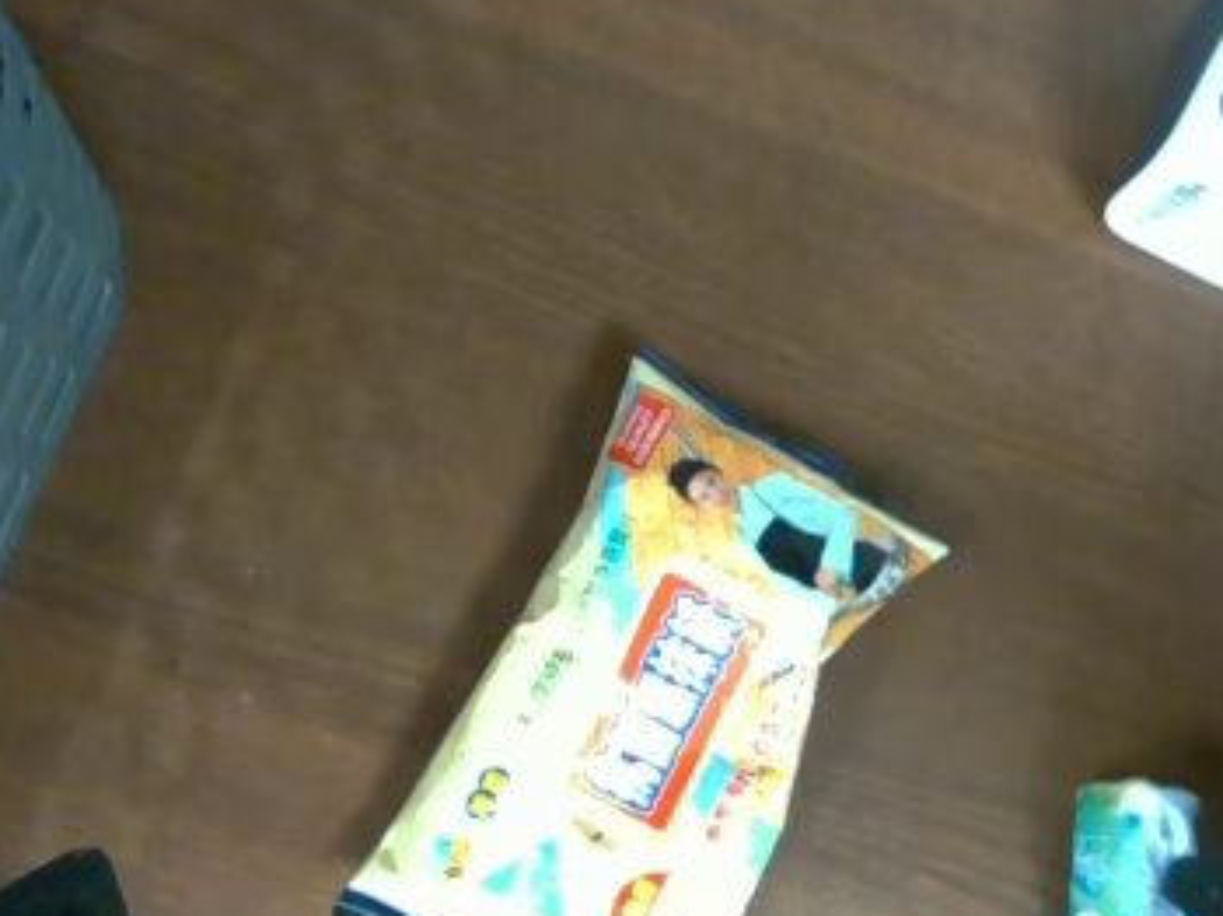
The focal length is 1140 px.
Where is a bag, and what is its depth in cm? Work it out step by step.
Location: (574, 851)
Opposite edges: (504, 641), (790, 780)
Apparent size = sqrt((790 - 504)^2 + (780 - 641)^2) = 318 px
Physical size ≈ 11.3 cm
Distance from the camera = focal length * physical size / apparent size = 1140 * 11.3 / 318 = 40.5 cm
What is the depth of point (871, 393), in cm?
46.2
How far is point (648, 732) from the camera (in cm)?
40.1
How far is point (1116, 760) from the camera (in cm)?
46.3
